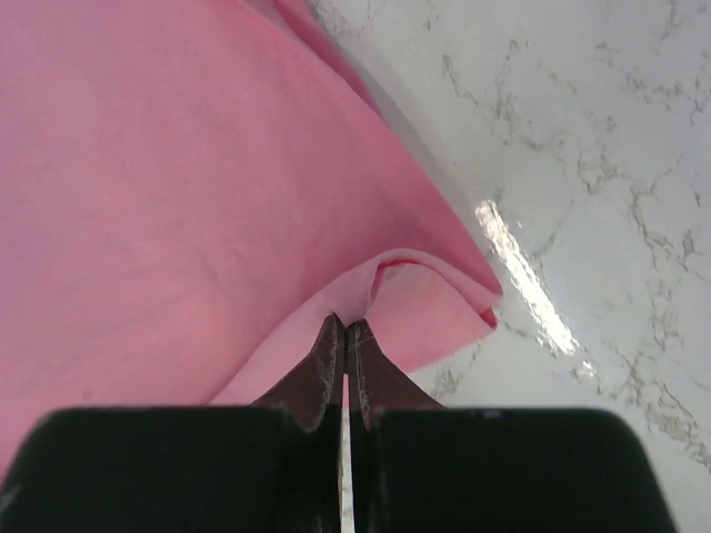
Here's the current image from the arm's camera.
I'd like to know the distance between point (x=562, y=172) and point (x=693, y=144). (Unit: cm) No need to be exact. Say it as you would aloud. Six centimetres.
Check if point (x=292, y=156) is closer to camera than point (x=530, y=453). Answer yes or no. No.
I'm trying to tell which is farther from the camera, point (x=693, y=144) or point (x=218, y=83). Point (x=218, y=83).
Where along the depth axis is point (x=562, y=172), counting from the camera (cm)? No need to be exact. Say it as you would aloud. Twenty-one centimetres.
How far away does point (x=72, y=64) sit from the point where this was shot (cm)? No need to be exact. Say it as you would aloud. Twenty-five centimetres.
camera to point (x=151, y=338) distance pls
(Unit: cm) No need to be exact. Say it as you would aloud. Twenty-seven centimetres.
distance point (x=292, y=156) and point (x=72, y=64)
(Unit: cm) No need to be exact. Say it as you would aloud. Fourteen centimetres.
